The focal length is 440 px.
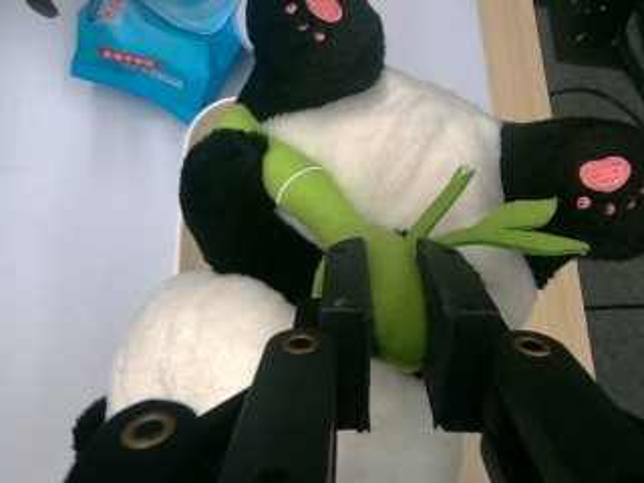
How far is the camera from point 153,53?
0.354 m

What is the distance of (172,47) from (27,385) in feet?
0.933

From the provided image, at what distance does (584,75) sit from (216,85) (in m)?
1.469

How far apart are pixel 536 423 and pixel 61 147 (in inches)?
16.83

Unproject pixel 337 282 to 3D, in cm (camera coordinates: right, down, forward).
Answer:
(0.3, 0.8, 8.2)

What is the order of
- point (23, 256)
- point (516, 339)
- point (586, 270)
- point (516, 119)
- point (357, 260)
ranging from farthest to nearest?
point (586, 270), point (516, 119), point (23, 256), point (357, 260), point (516, 339)

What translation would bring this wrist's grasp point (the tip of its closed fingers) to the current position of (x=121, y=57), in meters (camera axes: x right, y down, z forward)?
(-0.174, -0.153, 0.244)

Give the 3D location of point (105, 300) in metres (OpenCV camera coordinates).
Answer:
(-0.176, 0.048, 0.366)

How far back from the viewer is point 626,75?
143.8 cm

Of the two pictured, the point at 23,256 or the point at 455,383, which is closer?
the point at 455,383

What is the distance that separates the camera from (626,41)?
1.428 metres

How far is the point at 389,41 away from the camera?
1.541 ft

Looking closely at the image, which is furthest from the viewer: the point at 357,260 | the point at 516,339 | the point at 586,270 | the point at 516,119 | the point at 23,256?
the point at 586,270

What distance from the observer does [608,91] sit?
4.631ft

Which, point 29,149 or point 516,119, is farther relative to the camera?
point 516,119

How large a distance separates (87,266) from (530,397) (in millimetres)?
382

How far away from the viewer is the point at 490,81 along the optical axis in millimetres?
490

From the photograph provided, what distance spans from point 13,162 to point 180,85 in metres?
0.153

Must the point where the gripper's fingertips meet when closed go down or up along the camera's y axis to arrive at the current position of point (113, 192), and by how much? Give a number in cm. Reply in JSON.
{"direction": "up", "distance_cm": 4.9}

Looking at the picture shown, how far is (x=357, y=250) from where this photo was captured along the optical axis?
0.095 meters

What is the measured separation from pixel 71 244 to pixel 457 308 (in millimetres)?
375

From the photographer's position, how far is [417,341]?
8.9 cm

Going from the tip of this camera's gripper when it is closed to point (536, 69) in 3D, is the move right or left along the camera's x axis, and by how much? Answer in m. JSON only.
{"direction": "right", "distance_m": 0.246}

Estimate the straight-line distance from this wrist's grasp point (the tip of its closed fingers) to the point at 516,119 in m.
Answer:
0.457

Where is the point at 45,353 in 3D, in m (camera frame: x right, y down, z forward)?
(-0.214, 0.087, 0.350)

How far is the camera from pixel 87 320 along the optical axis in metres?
0.360

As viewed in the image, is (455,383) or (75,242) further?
(75,242)
